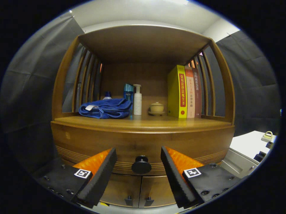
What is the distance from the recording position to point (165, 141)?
19.3 cm

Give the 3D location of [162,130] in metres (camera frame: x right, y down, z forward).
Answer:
(0.043, 0.058, 0.203)

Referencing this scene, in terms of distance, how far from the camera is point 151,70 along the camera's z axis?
1.942ft

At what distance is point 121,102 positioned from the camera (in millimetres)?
383

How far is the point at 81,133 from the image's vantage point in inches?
7.54

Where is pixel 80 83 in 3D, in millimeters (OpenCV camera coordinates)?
(-276, -126, 357)

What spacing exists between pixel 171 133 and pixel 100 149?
166 millimetres

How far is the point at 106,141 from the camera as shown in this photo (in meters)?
0.19

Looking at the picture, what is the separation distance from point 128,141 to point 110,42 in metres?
0.47

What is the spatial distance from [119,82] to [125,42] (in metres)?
0.30

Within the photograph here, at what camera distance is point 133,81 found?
0.59m

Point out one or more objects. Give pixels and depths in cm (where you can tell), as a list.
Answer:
- small lidded cup [156, 107]: 50.0 cm
- round dark knob [141, 164]: 15.1 cm
- white pump bottle [137, 100]: 53.4 cm
- folded blue towel [106, 107]: 31.9 cm
- countertop [143, 122]
- teal bottle [128, 93]: 50.8 cm

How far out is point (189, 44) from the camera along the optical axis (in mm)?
328

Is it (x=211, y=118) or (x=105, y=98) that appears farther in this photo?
(x=105, y=98)

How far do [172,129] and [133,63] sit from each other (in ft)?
1.84

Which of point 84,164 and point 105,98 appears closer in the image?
point 84,164

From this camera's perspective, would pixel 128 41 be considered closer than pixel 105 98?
Yes

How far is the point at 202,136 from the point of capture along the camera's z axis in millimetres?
197
